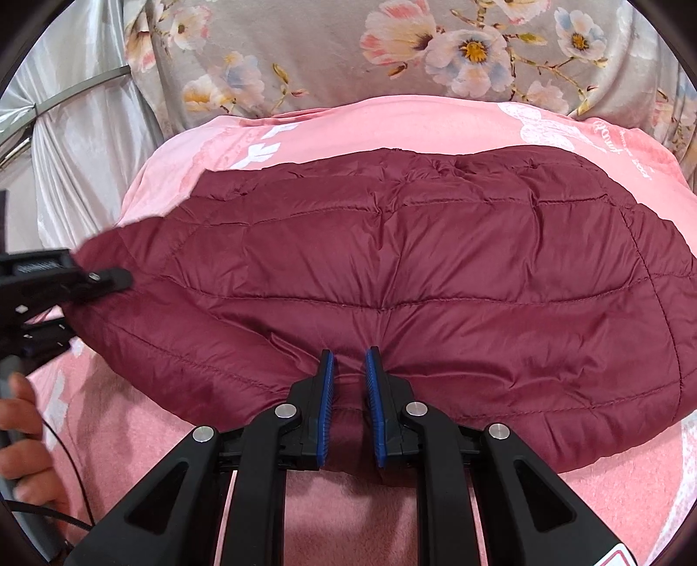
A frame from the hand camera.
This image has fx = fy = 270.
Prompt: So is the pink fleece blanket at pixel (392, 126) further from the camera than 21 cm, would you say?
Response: Yes.

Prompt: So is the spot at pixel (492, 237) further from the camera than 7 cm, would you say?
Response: Yes.

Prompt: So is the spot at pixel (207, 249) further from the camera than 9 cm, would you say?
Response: Yes.

